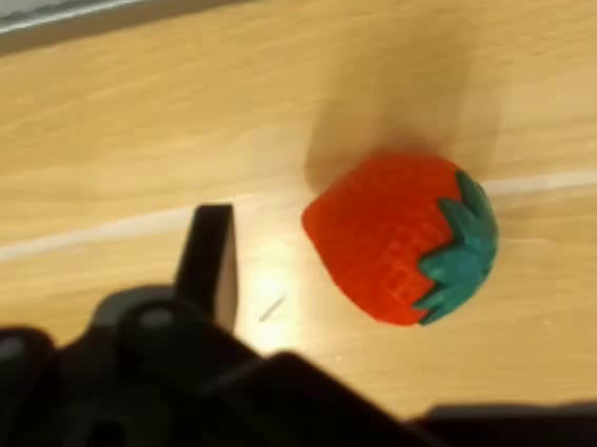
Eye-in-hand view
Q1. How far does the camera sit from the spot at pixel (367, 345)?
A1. approximately 23.1 centimeters

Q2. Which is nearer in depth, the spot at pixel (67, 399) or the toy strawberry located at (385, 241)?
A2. the spot at pixel (67, 399)

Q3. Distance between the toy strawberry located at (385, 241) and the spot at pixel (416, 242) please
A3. approximately 0.7 centimeters

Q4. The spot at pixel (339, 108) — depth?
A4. approximately 19.4 centimeters

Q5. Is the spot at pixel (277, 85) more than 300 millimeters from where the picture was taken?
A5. no

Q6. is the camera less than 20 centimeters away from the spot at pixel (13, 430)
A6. yes

